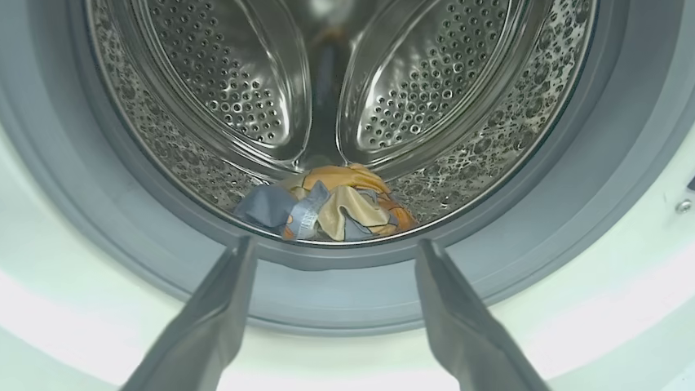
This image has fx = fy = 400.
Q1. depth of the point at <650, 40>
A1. Depth: 0.182 metres.

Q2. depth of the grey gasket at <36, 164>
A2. Depth: 0.190 metres.

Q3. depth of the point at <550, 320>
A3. Depth: 0.280 metres.

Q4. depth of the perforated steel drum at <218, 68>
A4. Depth: 0.499 metres.

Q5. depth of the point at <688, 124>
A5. Depth: 0.196 metres.

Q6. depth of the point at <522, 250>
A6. Depth: 0.249 metres.

